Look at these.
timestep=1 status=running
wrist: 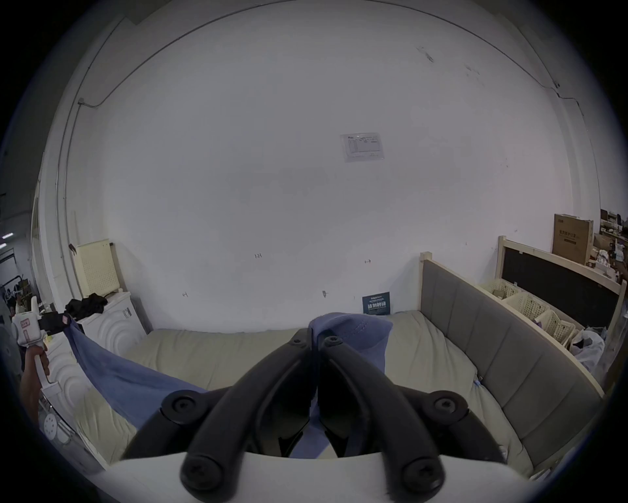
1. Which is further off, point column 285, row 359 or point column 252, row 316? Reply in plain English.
Point column 252, row 316 lies farther out.
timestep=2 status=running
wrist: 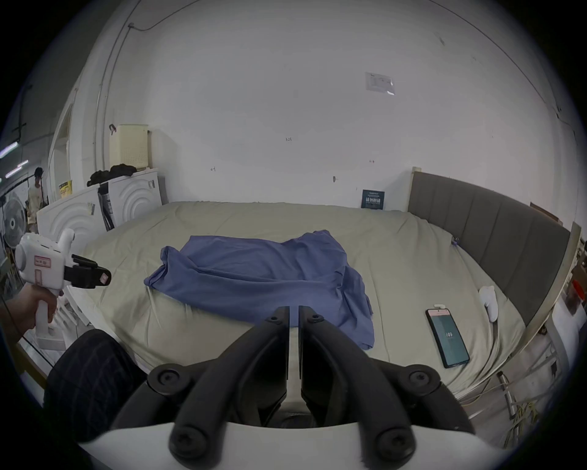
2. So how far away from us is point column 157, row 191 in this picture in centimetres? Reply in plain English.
Its depth is about 128.6 centimetres.
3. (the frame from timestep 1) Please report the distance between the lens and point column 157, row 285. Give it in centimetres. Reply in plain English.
Roughly 110.2 centimetres.
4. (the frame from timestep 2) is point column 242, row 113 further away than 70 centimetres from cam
yes
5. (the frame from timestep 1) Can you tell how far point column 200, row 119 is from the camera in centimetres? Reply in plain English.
Estimated at 84.1 centimetres.
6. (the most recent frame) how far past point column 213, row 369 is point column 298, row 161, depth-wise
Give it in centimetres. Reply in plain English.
Roughly 114.7 centimetres.
